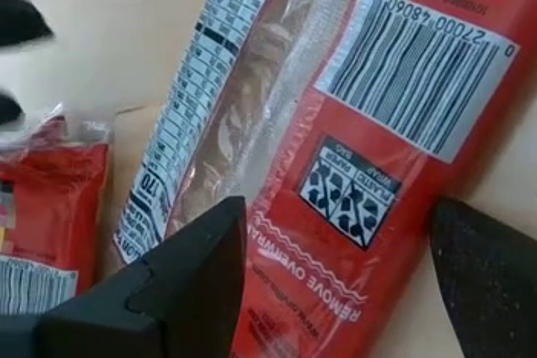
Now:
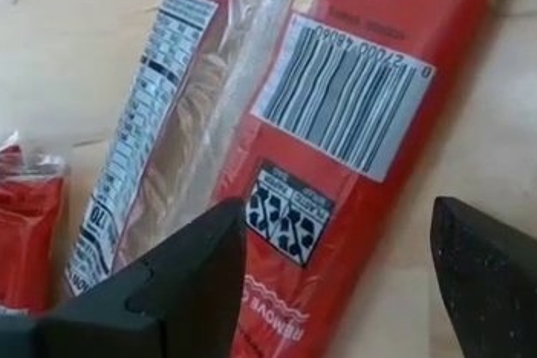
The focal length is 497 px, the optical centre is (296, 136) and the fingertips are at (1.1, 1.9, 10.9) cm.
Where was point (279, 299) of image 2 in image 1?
[337, 279]
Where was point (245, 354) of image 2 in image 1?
[300, 332]
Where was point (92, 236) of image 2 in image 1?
[143, 203]
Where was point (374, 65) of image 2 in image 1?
[451, 40]
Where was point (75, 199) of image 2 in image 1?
[122, 165]
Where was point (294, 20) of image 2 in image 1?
out of view
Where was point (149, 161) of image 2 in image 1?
[204, 131]
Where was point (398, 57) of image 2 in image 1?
[479, 33]
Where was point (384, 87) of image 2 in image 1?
[462, 65]
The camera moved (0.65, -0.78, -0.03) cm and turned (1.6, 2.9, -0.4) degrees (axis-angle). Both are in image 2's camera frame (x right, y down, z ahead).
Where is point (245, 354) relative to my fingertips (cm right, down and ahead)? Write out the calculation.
Same point in image 1: (300, 332)
Lens distortion: small
Without the rotation = (300, 332) rotated by (-1.6, -2.9, 0.4) degrees = (273, 348)
Parallax in x = 273 - 245 = 28 px
Pixels from centre = 273 - 296 = -23 px
Depth = (focal length × move right - pixels from centre × move ahead) / parallax = (497 × 0.65 - (-23) × (-0.03)) / 28 = (323.05 - 0.69) / 28 = 322.36 / 28 = 11.5 cm
Right of the camera = (x - centre x) × depth / focal length = (245 - 296) × 11.5 / 497 = -1.2 cm
Down from the camera = (y - centre y) × depth / focal length = (354 - 136) × 11.5 / 497 = 5.0 cm
From the fingertips = (right, down, depth) - fingertips = (-1.2, 5.0, 11.5) - (1.1, 1.9, 10.9) = (-2.3, 3.1, 0.6) cm
Between the fingers? no
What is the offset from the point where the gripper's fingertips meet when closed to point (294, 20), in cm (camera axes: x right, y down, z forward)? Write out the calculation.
Same point in image 1: out of view, so can't triangulate
Estimated depth ≈ 12.6 cm
Right of the camera = (x - centre x) × depth / focal length = (294 - 296) × 12.6 / 497 = -0.1 cm
Down from the camera = (y - centre y) × depth / focal length = (20 - 136) × 12.6 / 497 = -2.9 cm
From the fingertips = (right, down, depth) - fingertips = (-0.1, -2.9, 12.6) - (1.1, 1.9, 10.9) = (-1.2, -4.8, 1.7) cm
Between the fingers? no
